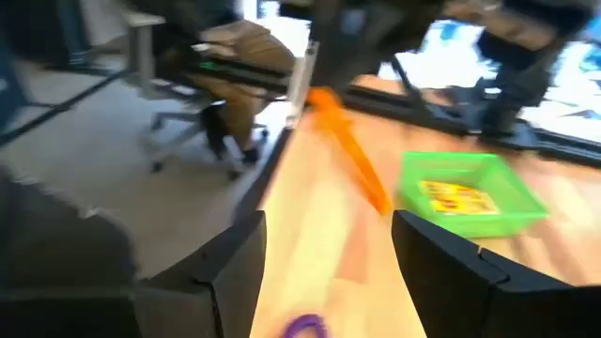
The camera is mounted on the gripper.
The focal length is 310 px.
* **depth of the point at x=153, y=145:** 156.4 cm
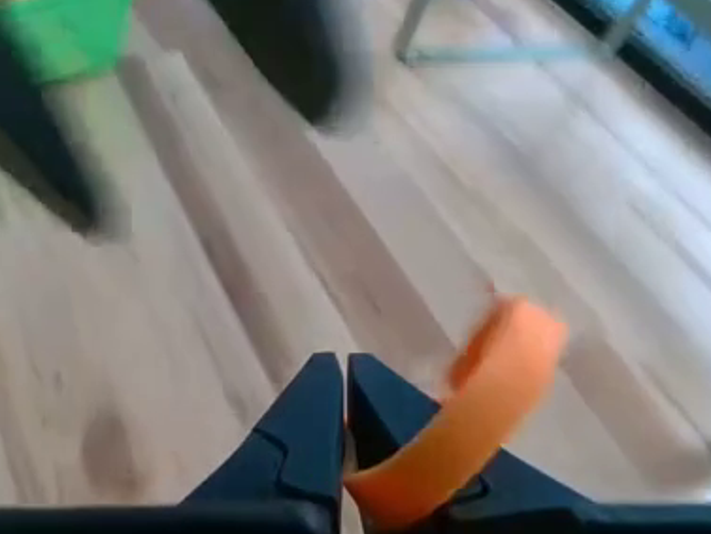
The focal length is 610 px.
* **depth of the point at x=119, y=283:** 24.4 cm
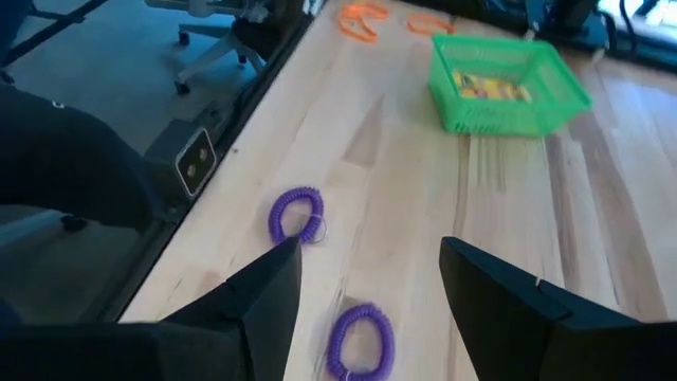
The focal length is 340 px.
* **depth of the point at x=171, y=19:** 176.5 cm
